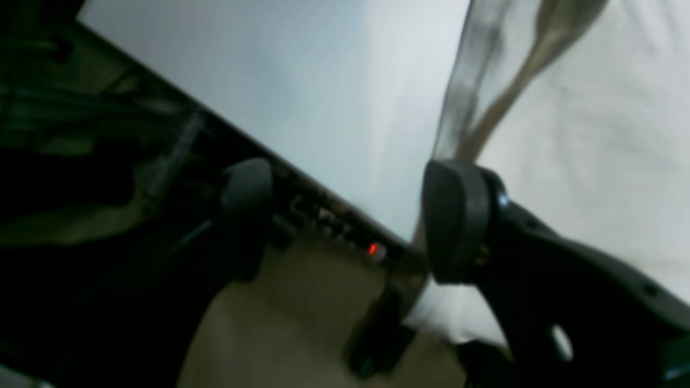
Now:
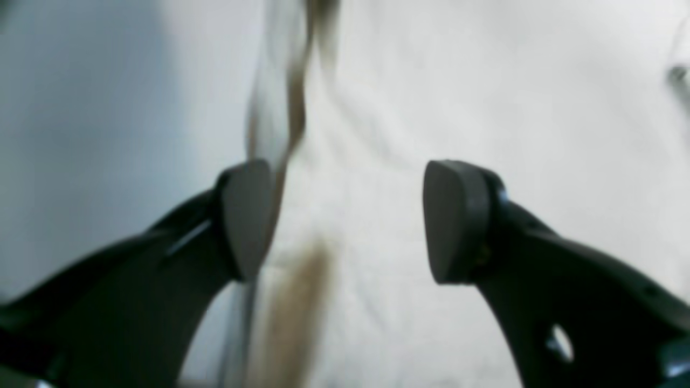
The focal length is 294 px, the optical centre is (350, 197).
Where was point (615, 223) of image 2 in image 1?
out of view
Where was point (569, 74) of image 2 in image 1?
out of view
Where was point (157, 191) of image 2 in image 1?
[311, 35]
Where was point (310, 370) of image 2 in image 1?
hidden
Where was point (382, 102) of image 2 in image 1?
out of view
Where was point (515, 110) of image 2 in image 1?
out of view
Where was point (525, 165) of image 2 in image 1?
out of view
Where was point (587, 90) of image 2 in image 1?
out of view
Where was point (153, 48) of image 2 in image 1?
out of view
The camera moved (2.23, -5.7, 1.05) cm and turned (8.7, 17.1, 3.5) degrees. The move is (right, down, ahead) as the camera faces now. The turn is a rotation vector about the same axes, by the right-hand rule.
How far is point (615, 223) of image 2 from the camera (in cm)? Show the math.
In image 1: out of view, so can't triangulate
Depth ≈ 25.2 cm
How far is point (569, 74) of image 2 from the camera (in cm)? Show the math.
In image 1: out of view, so can't triangulate
Depth ≈ 23.9 cm
